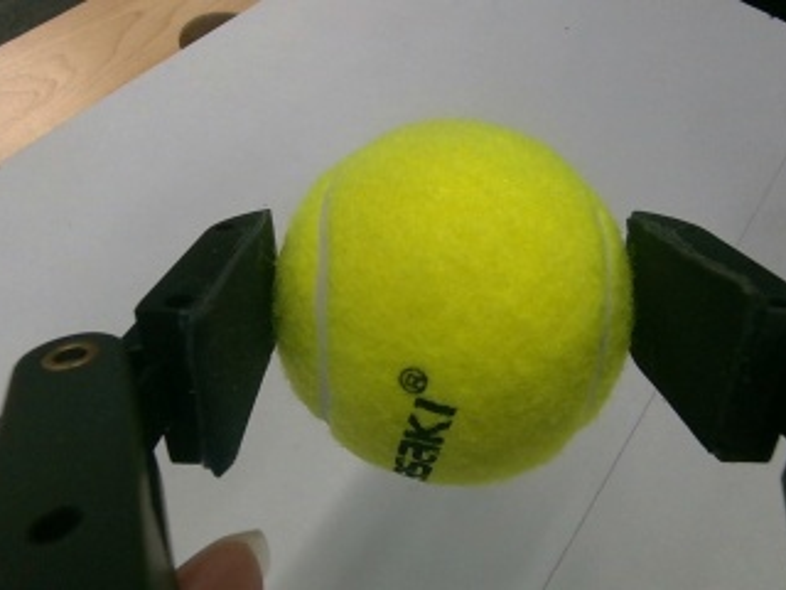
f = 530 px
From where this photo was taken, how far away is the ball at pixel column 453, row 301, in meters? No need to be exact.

about 0.08 meters

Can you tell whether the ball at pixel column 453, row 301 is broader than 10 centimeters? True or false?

false

